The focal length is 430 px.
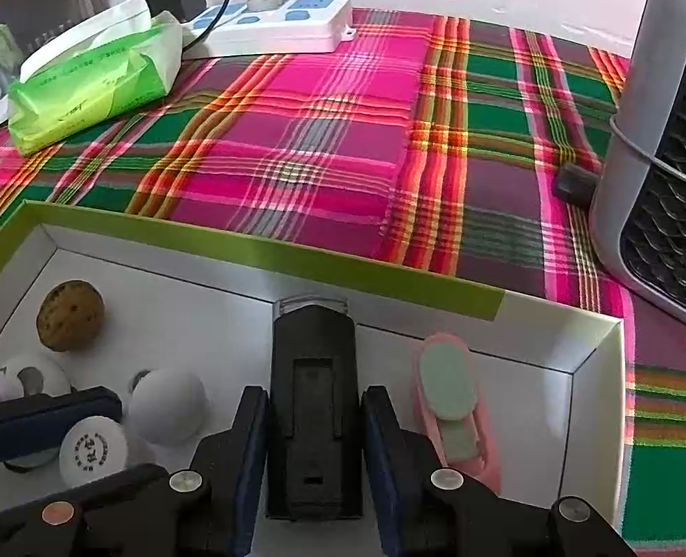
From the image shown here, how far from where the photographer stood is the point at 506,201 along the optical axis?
0.597ft

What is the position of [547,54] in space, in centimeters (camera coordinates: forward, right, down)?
(28.5, 17.0, -18.3)

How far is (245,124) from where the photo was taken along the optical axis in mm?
228

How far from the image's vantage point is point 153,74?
0.763 ft

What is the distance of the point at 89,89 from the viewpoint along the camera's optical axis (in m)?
0.235

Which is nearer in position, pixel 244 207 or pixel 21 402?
pixel 21 402

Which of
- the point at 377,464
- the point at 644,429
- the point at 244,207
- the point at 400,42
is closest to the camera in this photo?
the point at 377,464

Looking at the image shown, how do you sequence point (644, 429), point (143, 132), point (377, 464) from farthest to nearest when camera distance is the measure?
point (143, 132)
point (644, 429)
point (377, 464)

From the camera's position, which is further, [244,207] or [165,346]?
[244,207]

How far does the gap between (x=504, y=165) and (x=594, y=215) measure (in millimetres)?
64

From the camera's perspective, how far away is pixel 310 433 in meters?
0.105

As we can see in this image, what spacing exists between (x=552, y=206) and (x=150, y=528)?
0.194 meters

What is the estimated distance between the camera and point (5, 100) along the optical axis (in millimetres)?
359

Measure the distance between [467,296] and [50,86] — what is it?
12.14 inches

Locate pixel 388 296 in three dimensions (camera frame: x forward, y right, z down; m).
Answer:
(0.127, 0.014, 0.005)

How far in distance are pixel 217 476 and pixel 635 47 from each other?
0.171m

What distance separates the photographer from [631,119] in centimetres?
10.8

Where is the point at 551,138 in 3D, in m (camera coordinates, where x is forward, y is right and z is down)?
(0.213, 0.119, -0.080)

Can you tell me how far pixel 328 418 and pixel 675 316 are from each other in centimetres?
14.2

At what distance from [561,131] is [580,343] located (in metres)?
0.158

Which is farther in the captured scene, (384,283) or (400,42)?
(400,42)

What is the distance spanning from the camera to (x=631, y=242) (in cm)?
12.5

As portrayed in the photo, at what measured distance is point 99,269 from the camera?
171mm
